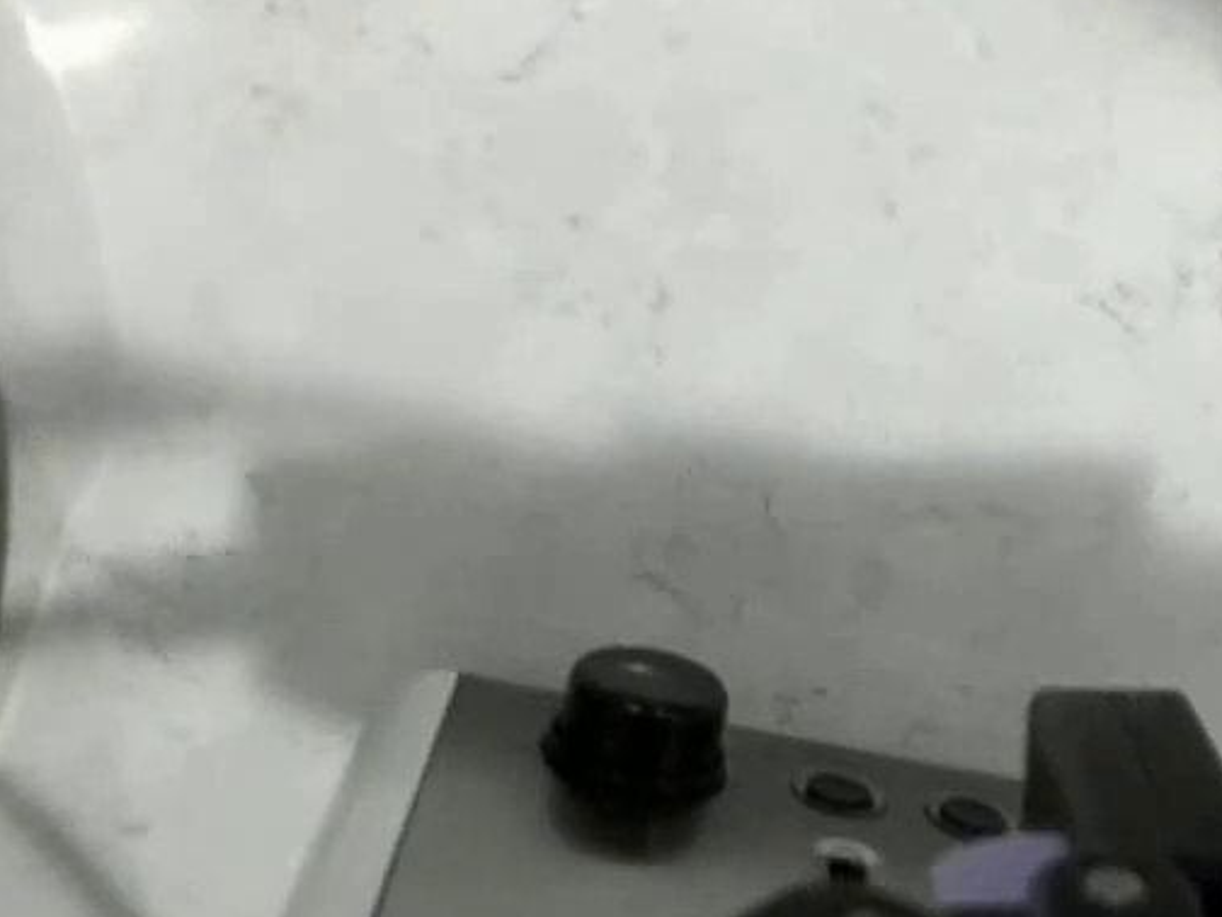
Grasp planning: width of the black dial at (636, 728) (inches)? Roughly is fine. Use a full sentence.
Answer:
To fit around the black dial at (636, 728), the fingers should spread 1 inch.
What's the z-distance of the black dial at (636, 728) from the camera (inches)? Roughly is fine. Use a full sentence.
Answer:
The distance from the camera to the black dial at (636, 728) comes out to 11 inches.
